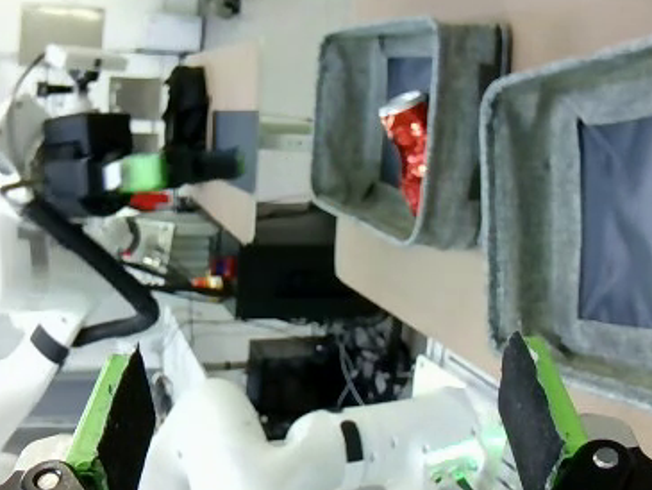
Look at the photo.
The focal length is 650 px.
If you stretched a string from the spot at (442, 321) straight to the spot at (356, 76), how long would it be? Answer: 0.335 m
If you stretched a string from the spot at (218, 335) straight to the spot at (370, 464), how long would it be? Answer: 2.246 m
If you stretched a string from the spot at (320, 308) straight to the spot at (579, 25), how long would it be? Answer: 1.585 m
